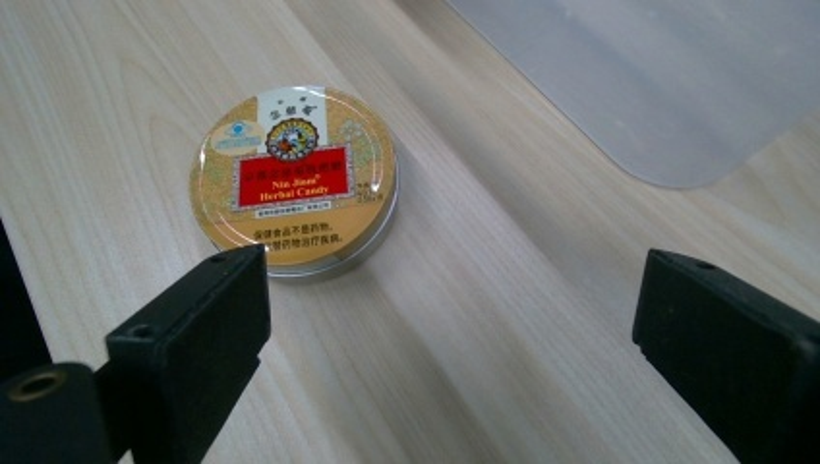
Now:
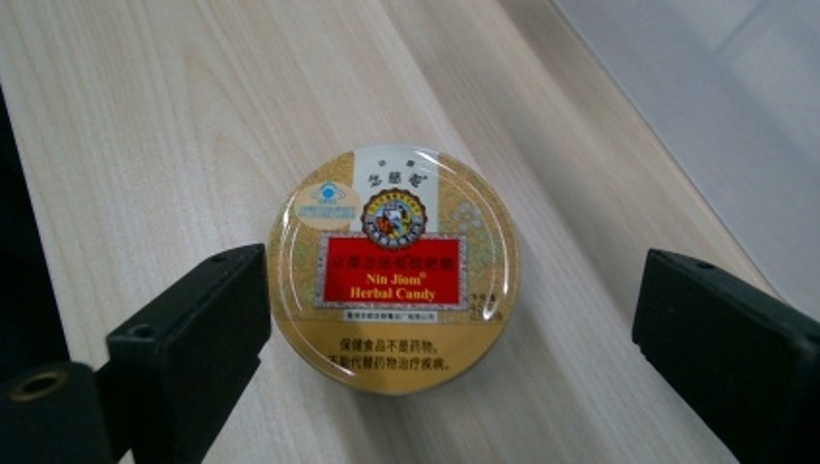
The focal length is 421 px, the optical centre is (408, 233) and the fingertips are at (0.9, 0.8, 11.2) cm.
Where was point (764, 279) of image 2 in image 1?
[609, 158]
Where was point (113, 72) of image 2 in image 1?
[57, 79]
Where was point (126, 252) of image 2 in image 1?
[78, 215]
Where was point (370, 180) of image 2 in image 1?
[271, 115]
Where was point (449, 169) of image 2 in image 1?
[334, 98]
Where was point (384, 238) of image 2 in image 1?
[285, 155]
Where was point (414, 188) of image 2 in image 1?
[307, 116]
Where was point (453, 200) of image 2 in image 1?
[339, 120]
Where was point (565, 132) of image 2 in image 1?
[440, 73]
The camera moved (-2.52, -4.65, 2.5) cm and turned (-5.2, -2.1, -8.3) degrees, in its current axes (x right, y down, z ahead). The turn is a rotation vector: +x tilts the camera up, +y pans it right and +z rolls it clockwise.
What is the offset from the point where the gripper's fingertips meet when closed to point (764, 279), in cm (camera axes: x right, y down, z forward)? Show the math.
Match in image 1: (609, 158)
Lens distortion: small
Without the rotation = (609, 158) rotated by (5.2, 2.1, 8.3) degrees = (644, 148)
Shift in y = 148 - 279 = -131 px
Pixels from centre = 148 - 233 = -85 px
Depth = (focal length * move down - pixels from centre * move ahead) / shift = (421 * (-4.65) - (-85) * 2.5) / (-131) = (-1957.65 - (-212.5)) / (-131) = -1745.15 / (-131) = 13.3 cm
Right of the camera ~ 11.4 cm
Down from the camera ~ 1.5 cm
From the fingertips = (right, down, depth) - fingertips = (11.4, 1.5, 13.3) - (0.9, 0.8, 11.2) = (10.5, 0.7, 2.1) cm
Would the fingertips close on that exact spot? no
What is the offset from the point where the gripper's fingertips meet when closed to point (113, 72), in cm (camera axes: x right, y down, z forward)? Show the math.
Match in image 1: (57, 79)
Lens distortion: small
Without the rotation = (57, 79) rotated by (5.2, 2.1, 8.3) degrees = (97, -10)
Shift in y = -10 - 72 = -82 px
Pixels from centre = -10 - 233 = -243 px
Depth = (focal length * move down - pixels from centre * move ahead) / shift = (421 * (-4.65) - (-243) * 2.5) / (-82) = (-1957.65 - (-607.5)) / (-82) = -1350.15 / (-82) = 16.5 cm
Right of the camera ~ -11.7 cm
Down from the camera ~ -6.4 cm
From the fingertips = (right, down, depth) - fingertips = (-11.7, -6.4, 16.5) - (0.9, 0.8, 11.2) = (-12.6, -7.2, 5.3) cm
Would the fingertips close on that exact spot? no
